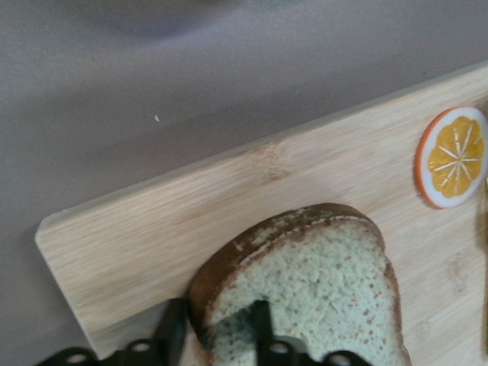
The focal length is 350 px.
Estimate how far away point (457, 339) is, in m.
0.253
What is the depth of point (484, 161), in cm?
20.9
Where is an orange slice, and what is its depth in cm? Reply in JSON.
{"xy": [452, 157], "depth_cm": 19.8}
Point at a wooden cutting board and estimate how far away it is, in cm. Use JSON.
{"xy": [125, 251], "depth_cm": 14.7}
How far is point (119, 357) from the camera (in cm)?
11.2
